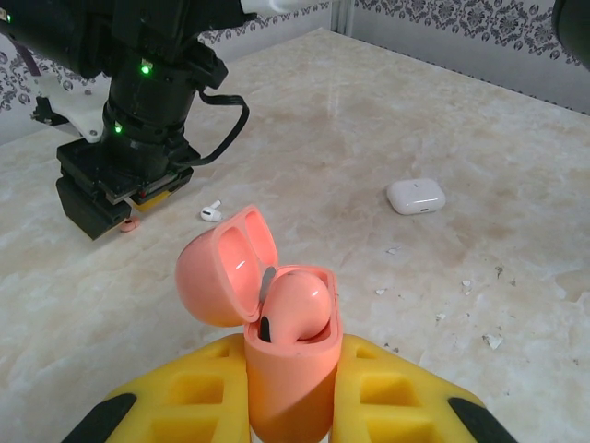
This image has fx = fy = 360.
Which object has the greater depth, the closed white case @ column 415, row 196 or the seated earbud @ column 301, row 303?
closed white case

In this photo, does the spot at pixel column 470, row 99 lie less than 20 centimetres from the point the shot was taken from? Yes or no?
no

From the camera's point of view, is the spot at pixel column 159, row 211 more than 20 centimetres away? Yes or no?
yes

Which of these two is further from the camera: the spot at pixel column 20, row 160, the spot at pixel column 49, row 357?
spot at pixel column 20, row 160

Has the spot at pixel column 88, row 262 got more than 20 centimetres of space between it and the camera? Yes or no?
yes

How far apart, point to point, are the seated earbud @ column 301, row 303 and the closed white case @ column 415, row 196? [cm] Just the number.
34.4

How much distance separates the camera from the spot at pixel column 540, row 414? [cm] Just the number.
25.5

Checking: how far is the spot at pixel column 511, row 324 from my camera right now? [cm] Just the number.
30.4

